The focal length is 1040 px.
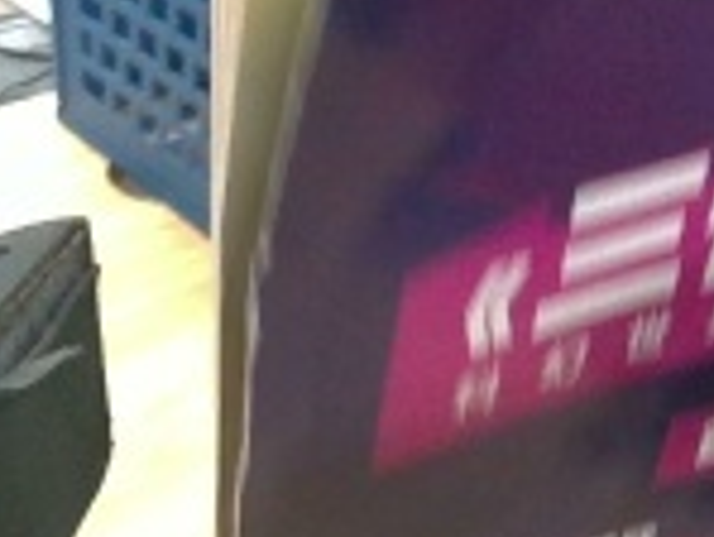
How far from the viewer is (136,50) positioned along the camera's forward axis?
1.355ft

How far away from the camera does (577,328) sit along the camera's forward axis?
0.114 m

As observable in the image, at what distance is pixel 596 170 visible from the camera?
10.5 centimetres

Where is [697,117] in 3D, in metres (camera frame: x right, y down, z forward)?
(0.035, -0.015, 0.104)

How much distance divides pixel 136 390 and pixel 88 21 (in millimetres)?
168

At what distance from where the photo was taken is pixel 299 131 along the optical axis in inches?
3.77

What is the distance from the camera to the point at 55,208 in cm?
42.2

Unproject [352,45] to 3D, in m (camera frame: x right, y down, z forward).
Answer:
(0.000, -0.020, 0.093)

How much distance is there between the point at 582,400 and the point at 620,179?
28mm

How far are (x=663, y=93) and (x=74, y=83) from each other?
1.273 ft

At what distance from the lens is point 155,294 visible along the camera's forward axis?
1.273 ft

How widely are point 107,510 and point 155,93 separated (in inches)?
6.97

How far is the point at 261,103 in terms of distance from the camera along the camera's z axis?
0.094 metres

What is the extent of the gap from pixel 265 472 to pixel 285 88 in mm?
43

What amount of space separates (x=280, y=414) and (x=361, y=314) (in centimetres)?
1.4

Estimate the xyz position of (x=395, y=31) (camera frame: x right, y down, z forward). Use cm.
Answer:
(0.4, -2.1, 9.3)

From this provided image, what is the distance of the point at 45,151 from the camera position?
0.455 meters

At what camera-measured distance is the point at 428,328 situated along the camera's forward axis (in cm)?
11.0
